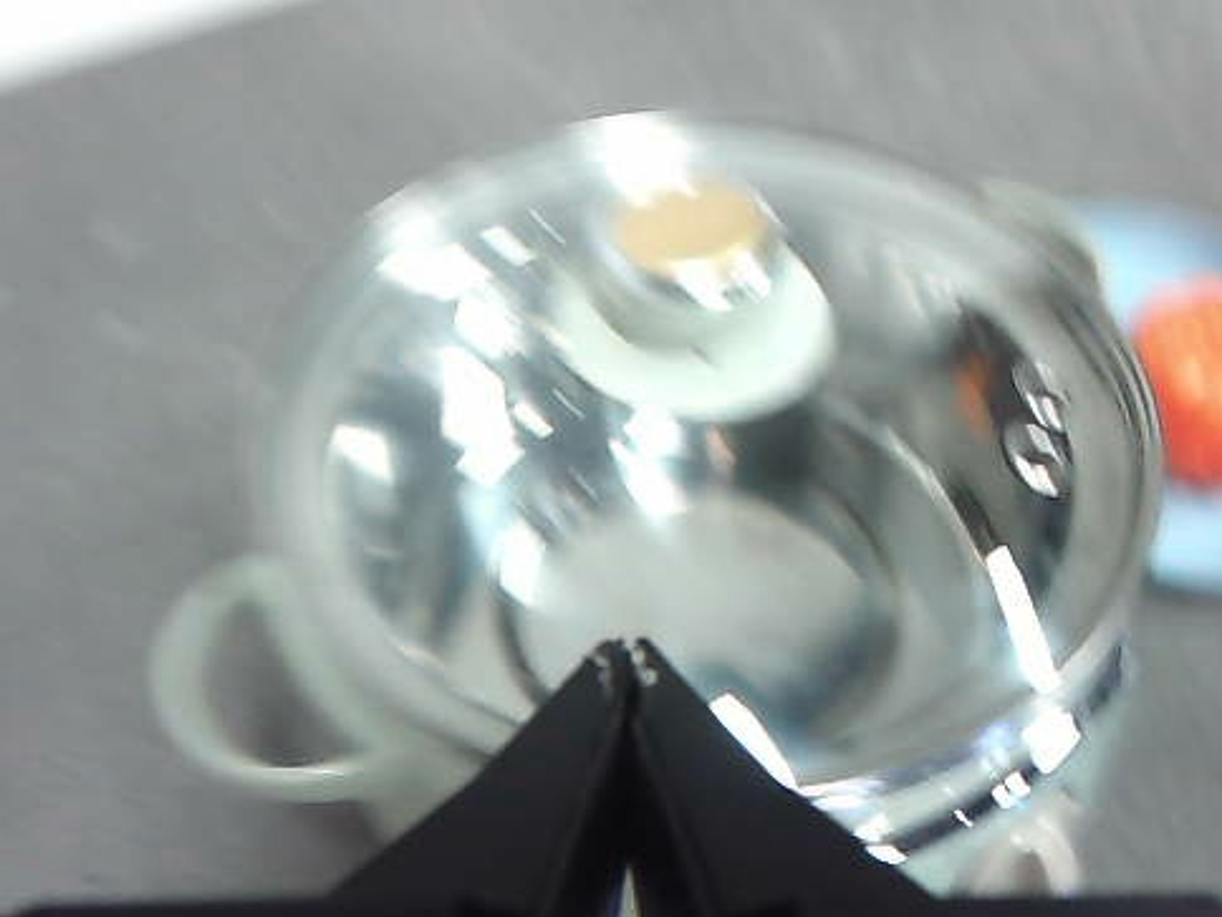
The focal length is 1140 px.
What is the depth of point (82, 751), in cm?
40.8
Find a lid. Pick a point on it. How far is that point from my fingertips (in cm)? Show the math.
Where the fingertips would meet: at (634, 721), depth ≈ 12.3 cm
Lid: at (733, 395), depth ≈ 27.5 cm
Forward = object depth − fingertip depth = 27.5 − 12.3 = 15.2 cm
Right of the fingertips ≈ 2.5 cm
Down from the fingertips ≈ -4.2 cm
Total distance = √(forward² + right² + down²) = √(15.2² + 2.5² + (-4.2)²) = 16.0 cm
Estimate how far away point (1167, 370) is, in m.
0.436
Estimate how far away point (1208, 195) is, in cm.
58.6
